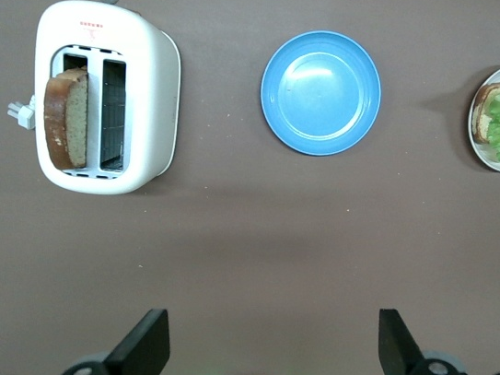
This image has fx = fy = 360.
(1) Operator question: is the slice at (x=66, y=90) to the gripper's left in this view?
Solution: Yes.
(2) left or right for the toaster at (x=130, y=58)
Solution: Left.
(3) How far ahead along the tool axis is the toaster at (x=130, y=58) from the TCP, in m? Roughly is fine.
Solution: Roughly 0.26 metres.
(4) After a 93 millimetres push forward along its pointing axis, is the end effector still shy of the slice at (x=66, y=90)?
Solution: Yes.
